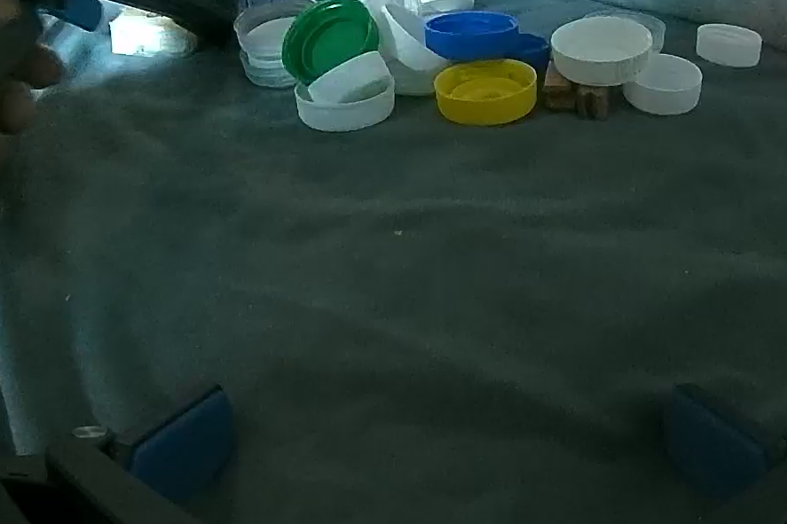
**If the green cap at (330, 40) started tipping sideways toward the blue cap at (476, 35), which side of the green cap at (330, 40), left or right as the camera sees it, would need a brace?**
Right

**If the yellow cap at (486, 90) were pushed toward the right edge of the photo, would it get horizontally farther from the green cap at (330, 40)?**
Yes

